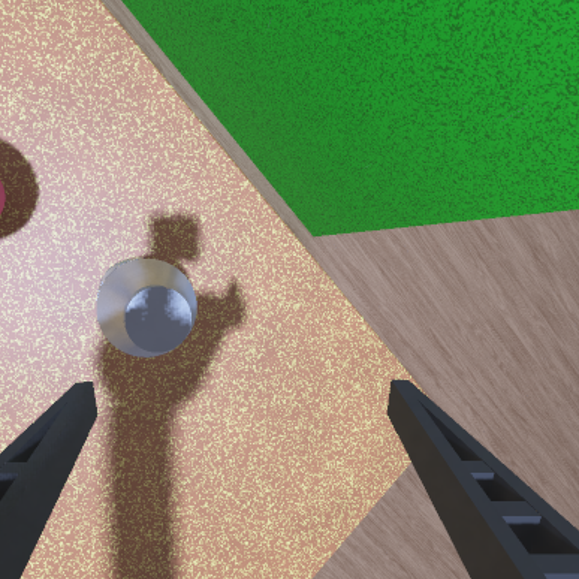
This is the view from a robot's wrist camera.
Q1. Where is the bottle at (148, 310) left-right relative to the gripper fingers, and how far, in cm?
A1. left by 4.0 cm

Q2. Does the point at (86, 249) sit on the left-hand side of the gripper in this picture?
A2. yep

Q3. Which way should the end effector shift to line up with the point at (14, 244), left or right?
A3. left

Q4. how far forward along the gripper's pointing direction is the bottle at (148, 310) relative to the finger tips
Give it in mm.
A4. about 107 mm

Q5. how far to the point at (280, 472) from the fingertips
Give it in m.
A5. about 0.340 m

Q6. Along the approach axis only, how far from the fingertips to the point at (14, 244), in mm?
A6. about 233 mm

